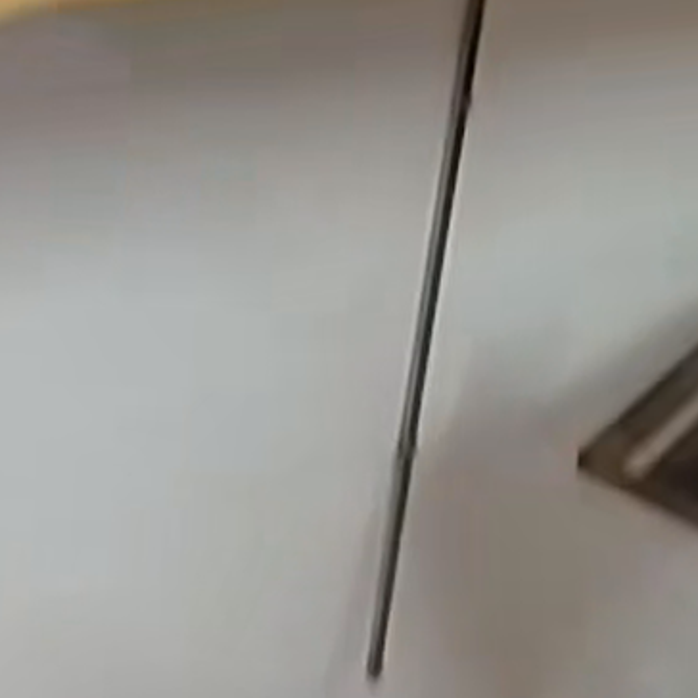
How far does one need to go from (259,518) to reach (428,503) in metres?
0.146

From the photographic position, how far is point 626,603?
1578mm

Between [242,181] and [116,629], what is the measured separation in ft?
1.370

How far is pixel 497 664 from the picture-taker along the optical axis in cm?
147.0

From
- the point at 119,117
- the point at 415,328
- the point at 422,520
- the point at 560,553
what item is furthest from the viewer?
the point at 560,553

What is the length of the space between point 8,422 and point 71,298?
11.5 centimetres

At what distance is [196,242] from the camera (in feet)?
3.550

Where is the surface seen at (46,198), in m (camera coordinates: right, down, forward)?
(-0.210, -0.105, 1.039)

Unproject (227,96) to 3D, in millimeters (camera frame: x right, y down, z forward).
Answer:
(-83, -171, 1024)

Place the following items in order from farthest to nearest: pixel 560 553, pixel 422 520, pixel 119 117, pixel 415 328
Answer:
1. pixel 560 553
2. pixel 422 520
3. pixel 415 328
4. pixel 119 117

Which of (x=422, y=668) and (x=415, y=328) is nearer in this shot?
(x=415, y=328)

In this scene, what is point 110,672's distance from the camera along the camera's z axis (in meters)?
1.262

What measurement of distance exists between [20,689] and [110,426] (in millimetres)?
254

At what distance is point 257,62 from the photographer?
1.011m

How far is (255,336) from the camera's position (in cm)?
113.1

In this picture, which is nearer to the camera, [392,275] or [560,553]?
[392,275]

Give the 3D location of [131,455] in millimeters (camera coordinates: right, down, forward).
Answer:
(-170, 83, 1167)

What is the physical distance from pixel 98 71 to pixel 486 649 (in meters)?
0.717

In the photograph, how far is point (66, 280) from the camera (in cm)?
107.9

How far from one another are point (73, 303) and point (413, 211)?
0.832 ft

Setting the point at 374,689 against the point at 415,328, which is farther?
the point at 374,689

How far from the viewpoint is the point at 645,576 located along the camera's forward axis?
157.9cm

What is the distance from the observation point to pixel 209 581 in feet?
4.103
